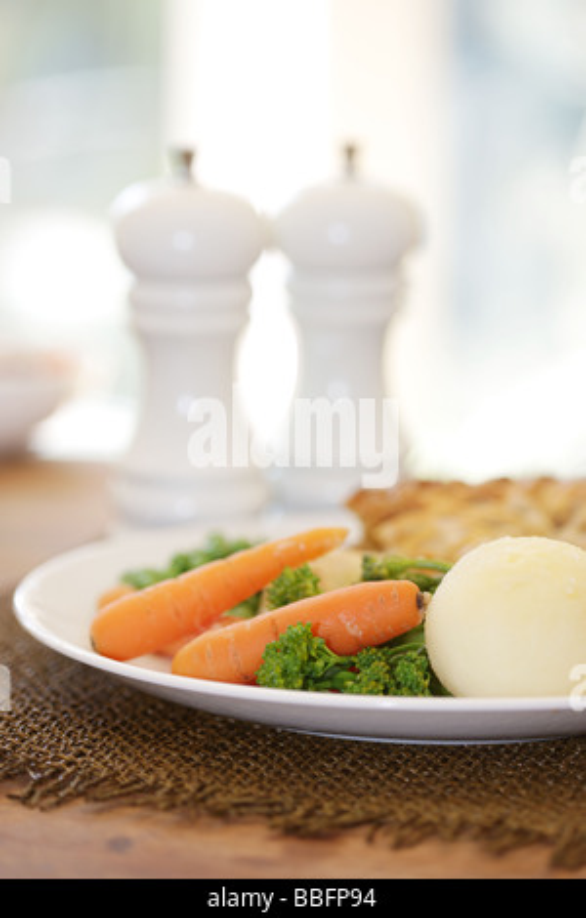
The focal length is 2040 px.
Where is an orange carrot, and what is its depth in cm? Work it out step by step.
Pixel: (200, 594)
Edges: (92, 645), (346, 530)
Size in pixels = √((346 - 92)² + (645 - 530)²) = 279 px
Actual size ≈ 8.7 cm
Depth = focal length · actual size / size in pixels = 2040 · 8.7 / 279 = 63.6 cm
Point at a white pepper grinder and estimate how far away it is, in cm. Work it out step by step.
Pixel: (186, 350)
Edges: (186, 151), (186, 522)
Size in pixels = 522 - 151 = 371 px
Actual size ≈ 15.1 cm
Depth = focal length · actual size / size in pixels = 2040 · 15.1 / 371 = 83.0 cm
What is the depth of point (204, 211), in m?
0.813
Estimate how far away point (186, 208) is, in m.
0.814
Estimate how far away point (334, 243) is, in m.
0.840
